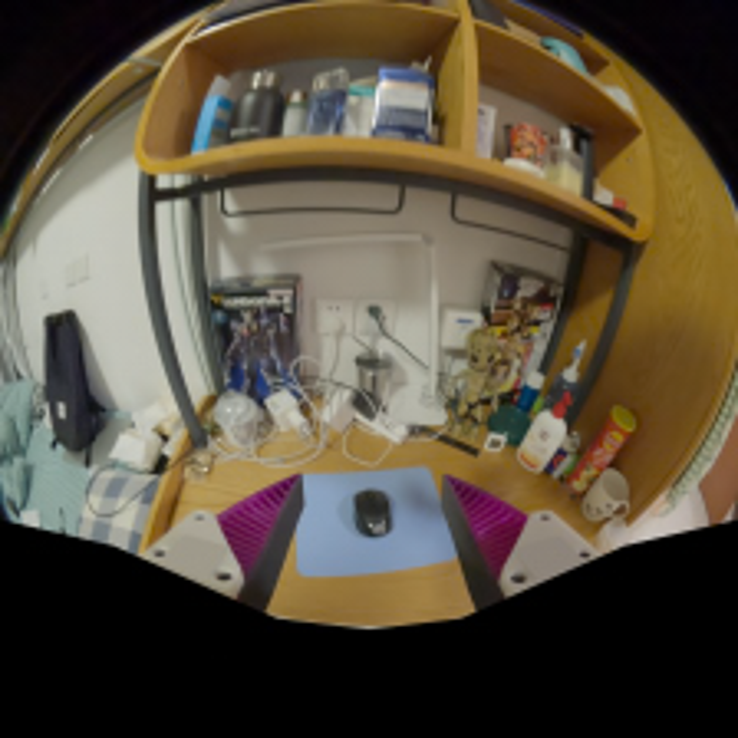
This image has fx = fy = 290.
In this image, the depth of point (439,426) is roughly 66 cm.
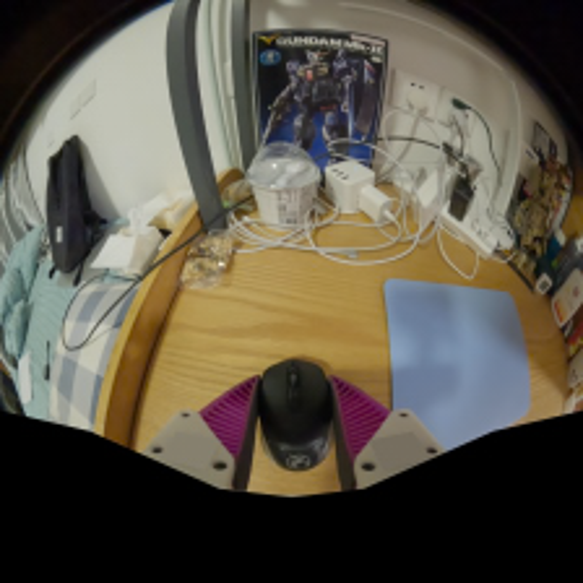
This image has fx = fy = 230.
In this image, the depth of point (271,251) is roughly 29 cm.
